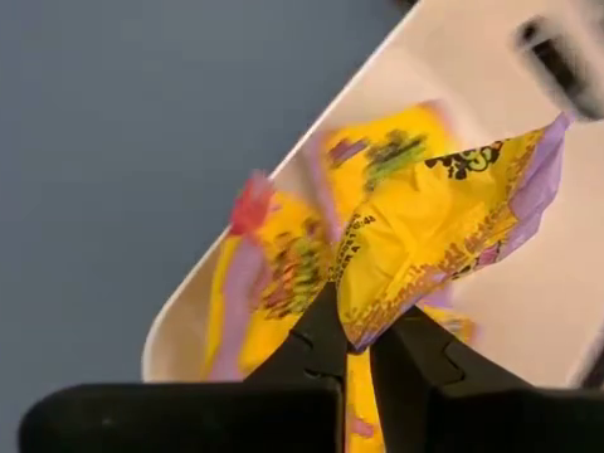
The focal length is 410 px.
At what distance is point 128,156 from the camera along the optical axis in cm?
17.7

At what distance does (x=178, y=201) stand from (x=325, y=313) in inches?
4.70

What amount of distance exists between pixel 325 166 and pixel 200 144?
0.185 ft

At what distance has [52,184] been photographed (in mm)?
169

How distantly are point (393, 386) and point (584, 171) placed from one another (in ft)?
0.541

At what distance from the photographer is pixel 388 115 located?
0.200 m

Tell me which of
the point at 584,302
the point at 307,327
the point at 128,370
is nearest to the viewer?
the point at 307,327

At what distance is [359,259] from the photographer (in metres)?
0.085

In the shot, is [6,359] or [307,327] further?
[6,359]

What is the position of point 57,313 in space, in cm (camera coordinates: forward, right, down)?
(17.0, -9.9, 3.6)

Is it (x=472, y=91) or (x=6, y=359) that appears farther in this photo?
(x=472, y=91)

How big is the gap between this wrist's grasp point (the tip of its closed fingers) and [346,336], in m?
0.035

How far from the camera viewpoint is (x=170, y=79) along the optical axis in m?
0.181

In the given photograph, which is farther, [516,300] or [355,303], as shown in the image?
[516,300]

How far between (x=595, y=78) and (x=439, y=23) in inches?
2.71

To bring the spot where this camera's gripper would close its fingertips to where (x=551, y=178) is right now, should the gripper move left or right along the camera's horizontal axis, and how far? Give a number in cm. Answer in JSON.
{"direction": "right", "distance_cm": 3.8}

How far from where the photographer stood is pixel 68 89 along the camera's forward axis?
0.559 ft

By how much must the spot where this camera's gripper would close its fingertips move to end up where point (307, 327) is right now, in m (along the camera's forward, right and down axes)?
(-0.032, -0.016, 0.000)

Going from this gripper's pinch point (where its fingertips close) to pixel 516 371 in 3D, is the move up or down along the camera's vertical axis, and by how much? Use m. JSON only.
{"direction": "down", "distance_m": 0.039}

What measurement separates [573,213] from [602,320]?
53mm

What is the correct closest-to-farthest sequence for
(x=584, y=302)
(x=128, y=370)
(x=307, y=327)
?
(x=307, y=327) < (x=584, y=302) < (x=128, y=370)

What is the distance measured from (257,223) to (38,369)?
0.115 meters

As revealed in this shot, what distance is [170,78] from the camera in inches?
7.13

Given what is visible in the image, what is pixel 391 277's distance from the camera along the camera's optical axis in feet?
0.265

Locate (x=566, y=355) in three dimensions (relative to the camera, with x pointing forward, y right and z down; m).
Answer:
(0.149, 0.102, 0.050)

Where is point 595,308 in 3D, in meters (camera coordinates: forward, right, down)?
(0.153, 0.116, 0.033)

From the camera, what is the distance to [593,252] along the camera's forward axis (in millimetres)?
165
